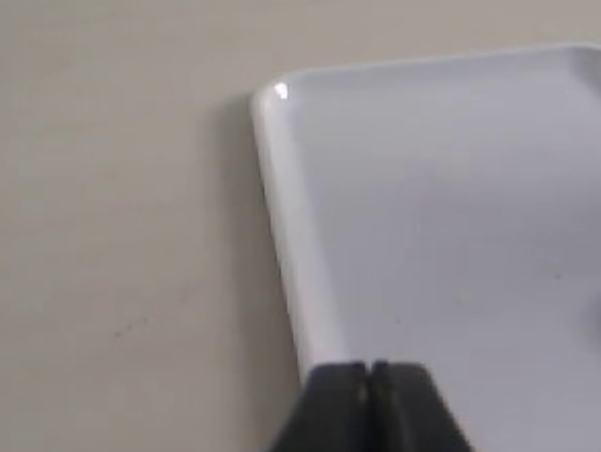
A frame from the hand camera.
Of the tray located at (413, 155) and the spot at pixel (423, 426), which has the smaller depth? The spot at pixel (423, 426)
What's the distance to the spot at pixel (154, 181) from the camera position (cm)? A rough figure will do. Around 46cm
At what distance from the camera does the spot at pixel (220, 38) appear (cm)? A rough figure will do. Around 56cm
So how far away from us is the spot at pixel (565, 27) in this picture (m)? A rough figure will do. Around 0.56m
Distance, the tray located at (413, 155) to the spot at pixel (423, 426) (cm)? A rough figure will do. Around 38cm
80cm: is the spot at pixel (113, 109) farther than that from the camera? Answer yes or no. No
